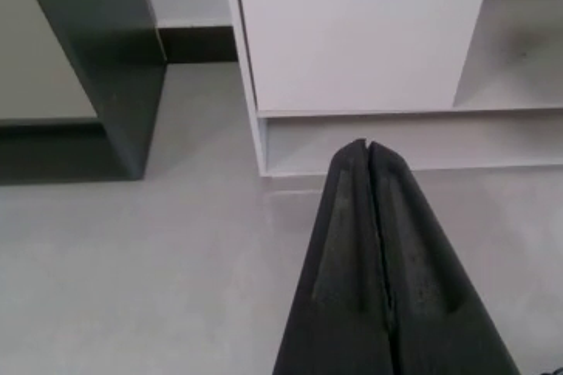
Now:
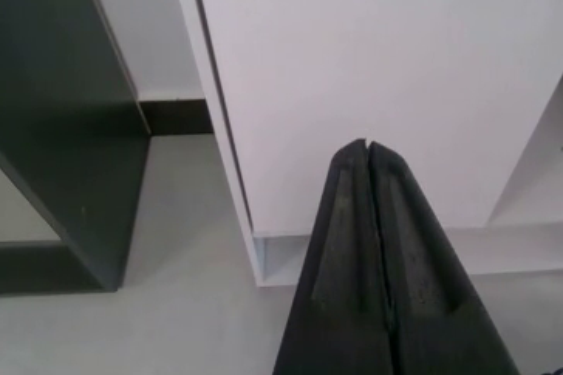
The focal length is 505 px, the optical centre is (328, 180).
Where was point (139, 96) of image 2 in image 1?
[158, 23]
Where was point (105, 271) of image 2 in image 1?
[132, 163]
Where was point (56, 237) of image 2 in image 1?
[94, 115]
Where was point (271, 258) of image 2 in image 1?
[273, 152]
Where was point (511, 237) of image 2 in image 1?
[481, 138]
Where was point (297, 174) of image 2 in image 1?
[295, 47]
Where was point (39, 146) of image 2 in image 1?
[84, 29]
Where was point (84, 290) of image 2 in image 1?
[113, 179]
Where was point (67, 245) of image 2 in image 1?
[103, 123]
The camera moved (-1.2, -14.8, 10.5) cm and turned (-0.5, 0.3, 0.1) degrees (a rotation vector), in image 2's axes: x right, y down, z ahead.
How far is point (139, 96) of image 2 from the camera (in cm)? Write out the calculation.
In image 1: (158, 23)
Lens distortion: small
Corrected for the turn = (158, 23) rotated by (0.5, -0.3, -0.1) degrees = (154, 18)
Parallax in y = 18 − 96 = -78 px
Pixels from centre = 18 − 180 = -162 px
Depth = (focal length × move down − pixels from centre × move ahead) / parallax = (505 × (-14.8) − (-162) × 10.5) / (-78) = (-7474 − (-1701)) / (-78) = -5773 / (-78) = 74.0 cm
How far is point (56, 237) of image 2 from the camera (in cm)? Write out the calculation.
In image 1: (94, 115)
Lens distortion: small
Corrected for the turn = (94, 115) rotated by (0.5, -0.3, -0.1) degrees = (90, 111)
Parallax in y = 111 − 237 = -126 px
Pixels from centre = 111 − 180 = -69 px
Depth = (focal length × move down − pixels from centre × move ahead) / parallax = (505 × (-14.8) − (-69) × 10.5) / (-126) = (-7474 − (-724.5)) / (-126) = -6749.5 / (-126) = 53.6 cm
